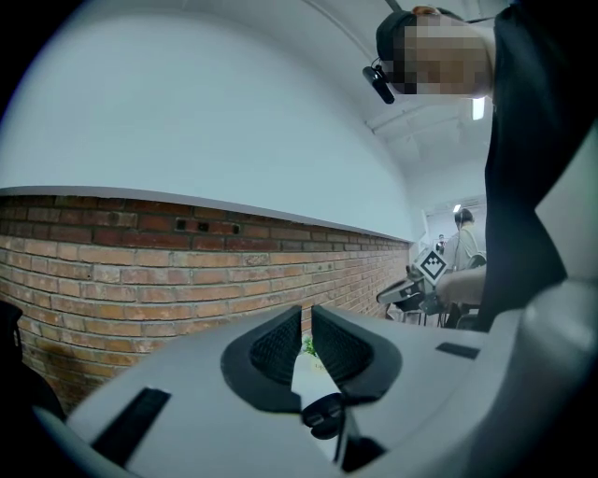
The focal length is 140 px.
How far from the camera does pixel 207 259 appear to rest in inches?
17.39

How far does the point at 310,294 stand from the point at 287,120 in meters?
0.879

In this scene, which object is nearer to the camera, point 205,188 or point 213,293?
point 205,188

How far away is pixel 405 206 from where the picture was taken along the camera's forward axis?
1995mm

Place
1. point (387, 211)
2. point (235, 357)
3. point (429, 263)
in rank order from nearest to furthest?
1. point (235, 357)
2. point (429, 263)
3. point (387, 211)

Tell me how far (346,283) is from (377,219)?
0.581 metres

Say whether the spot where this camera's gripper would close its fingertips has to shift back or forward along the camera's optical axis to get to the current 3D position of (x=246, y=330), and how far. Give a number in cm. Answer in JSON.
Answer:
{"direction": "back", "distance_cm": 4.0}

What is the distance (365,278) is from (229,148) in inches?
48.73

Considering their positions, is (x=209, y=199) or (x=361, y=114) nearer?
(x=209, y=199)

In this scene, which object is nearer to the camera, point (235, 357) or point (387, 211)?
point (235, 357)

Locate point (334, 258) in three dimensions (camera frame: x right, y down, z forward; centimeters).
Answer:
(21.2, 12.7, 86.4)

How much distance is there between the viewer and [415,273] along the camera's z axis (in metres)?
0.295

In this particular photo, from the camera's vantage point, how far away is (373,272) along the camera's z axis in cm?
121.2

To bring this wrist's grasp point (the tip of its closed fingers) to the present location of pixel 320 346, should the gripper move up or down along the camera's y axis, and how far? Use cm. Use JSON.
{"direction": "down", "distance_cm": 3.1}

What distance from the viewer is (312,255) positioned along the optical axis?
0.752 meters

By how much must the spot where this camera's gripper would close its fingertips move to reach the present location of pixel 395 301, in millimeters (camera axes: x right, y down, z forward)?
(238, 110, 196)

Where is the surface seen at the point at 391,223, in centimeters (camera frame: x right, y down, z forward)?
(93.7, -14.8, 130.6)

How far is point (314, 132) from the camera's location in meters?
0.672

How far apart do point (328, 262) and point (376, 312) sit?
908 mm

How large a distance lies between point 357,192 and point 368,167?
1.494 ft

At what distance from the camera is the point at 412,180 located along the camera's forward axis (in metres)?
2.387

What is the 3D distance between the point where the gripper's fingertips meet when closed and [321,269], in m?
0.696

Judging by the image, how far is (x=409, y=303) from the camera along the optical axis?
0.296m

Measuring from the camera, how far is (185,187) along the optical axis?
0.301 meters

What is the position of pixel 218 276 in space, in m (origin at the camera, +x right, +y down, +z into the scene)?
(-0.294, 0.140, 0.456)

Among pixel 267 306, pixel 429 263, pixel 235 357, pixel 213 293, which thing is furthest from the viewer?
pixel 267 306

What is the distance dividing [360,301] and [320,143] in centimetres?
114.4
